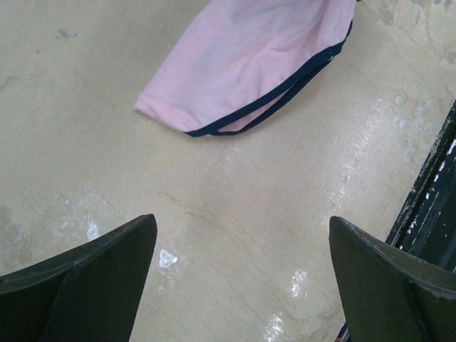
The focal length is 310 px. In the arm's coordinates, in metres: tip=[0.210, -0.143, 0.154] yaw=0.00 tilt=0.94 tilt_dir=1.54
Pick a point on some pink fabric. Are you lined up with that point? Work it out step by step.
Pink fabric: at (249, 40)
Where the gripper would land if lowered vertically: (242, 213)
Gap right in the image ≈ 0.005 m
Gap up in the image ≈ 0.151 m
Image right, in the arm's axes = (cos(yaw), sin(yaw)) = (cos(0.00), sin(0.00)) = (1.000, 0.000)
Image up, in the arm's axes = (-sin(yaw), cos(yaw)) = (0.000, 1.000)
Move = gap right * image right + gap up * image up = 0.005 * (1.000, 0.000) + 0.151 * (0.000, 1.000) = (0.005, 0.151) m
Goal = tip + move = (0.210, -0.143) + (0.005, 0.151) = (0.215, 0.008) m
Length of the move = sqrt(0.005^2 + 0.151^2) = 0.151 m
Lined up (within 0.02 m)? 0.151 >= 0.02, so no
